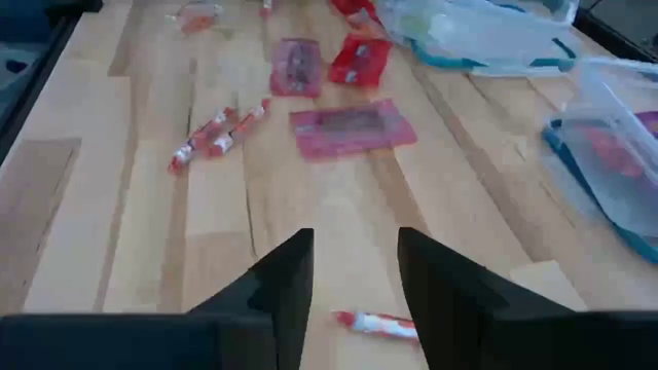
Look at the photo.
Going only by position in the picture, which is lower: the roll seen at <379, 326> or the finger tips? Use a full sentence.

In the picture, the roll seen at <379, 326> appears lower than the finger tips.

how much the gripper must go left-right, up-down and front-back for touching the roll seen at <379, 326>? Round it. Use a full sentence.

The hand-frame displacement from the fingertips to the roll seen at <379, 326> is 2 centimetres right, 9 centimetres down and 6 centimetres forward.

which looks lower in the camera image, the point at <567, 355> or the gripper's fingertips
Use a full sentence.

In the camera image, the point at <567, 355> appears lower than the gripper's fingertips.

